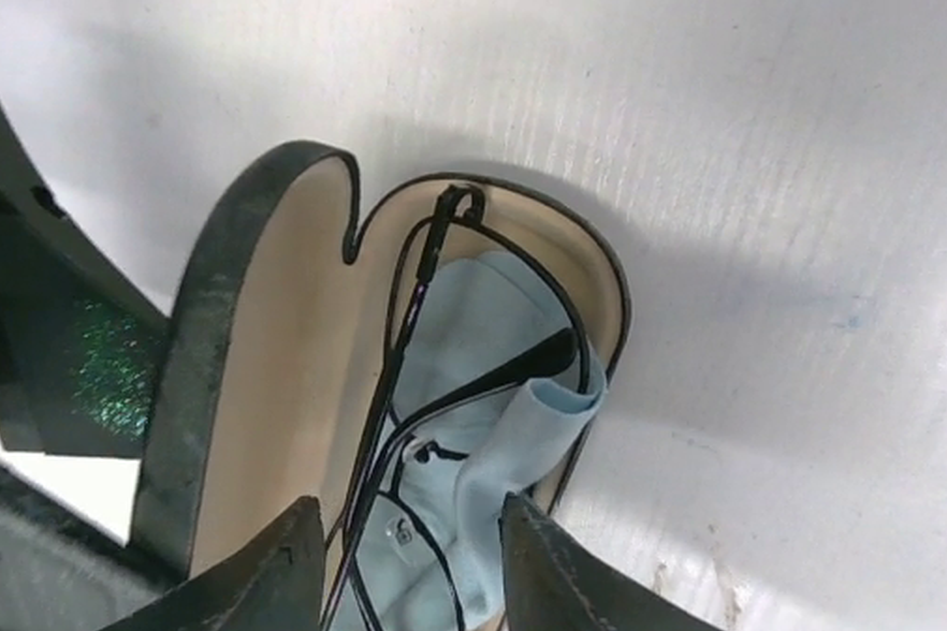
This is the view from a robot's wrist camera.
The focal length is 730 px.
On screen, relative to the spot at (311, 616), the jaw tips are higher.
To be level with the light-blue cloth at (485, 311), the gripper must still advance 39 mm.
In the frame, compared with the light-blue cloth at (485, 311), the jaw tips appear lower.
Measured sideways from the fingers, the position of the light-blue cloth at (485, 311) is 16 mm right.
